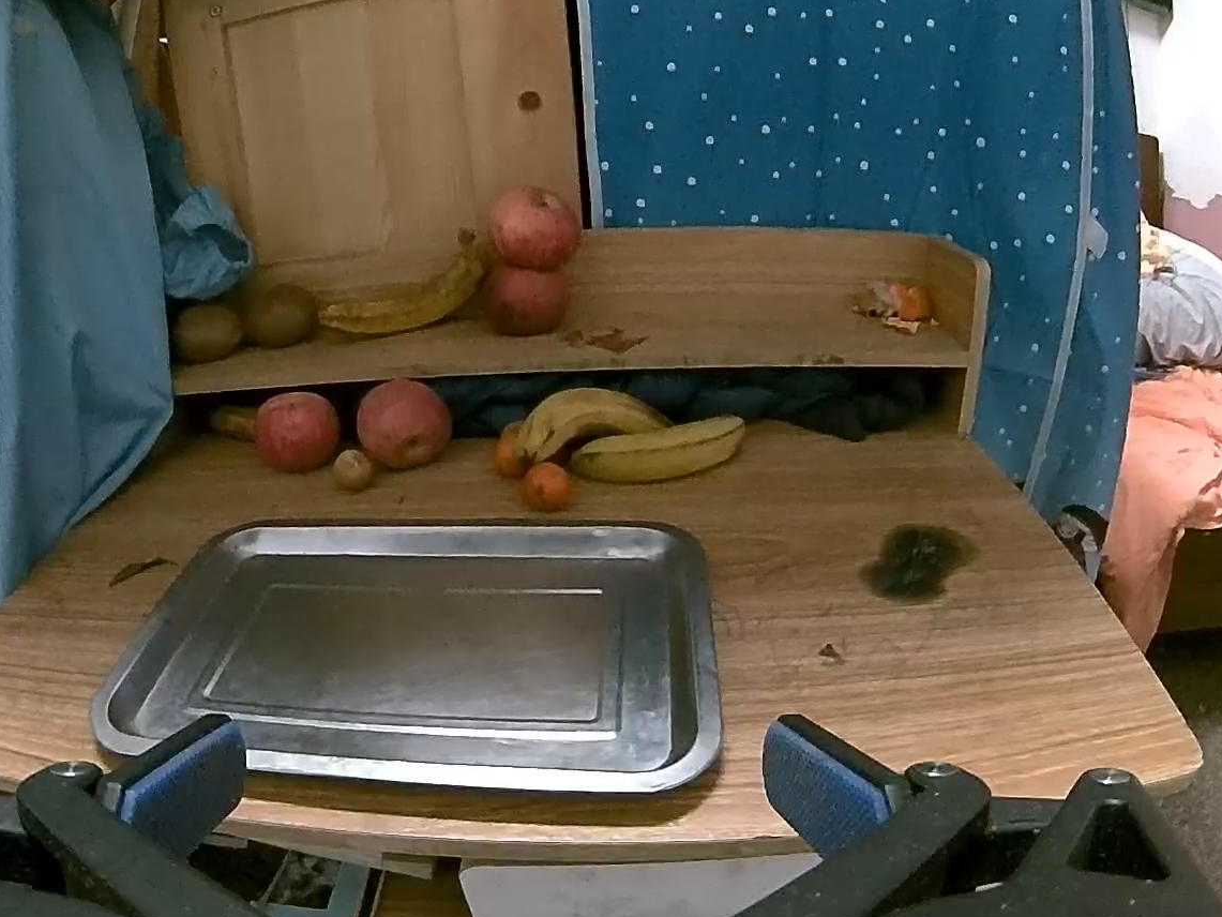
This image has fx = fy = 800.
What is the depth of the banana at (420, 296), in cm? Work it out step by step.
Physical span ≈ 12.7 cm
Opposite edges: (339, 329), (484, 272)
Span in pixels = √((484 − 339)² + (329 − 272)²) = 156 px
Depth = focal length × physical span ÷ span in pixels = 800 × 12.7 ÷ 156 = 65.1 cm
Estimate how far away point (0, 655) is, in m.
0.431
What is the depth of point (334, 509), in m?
0.556
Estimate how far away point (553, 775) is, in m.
0.322
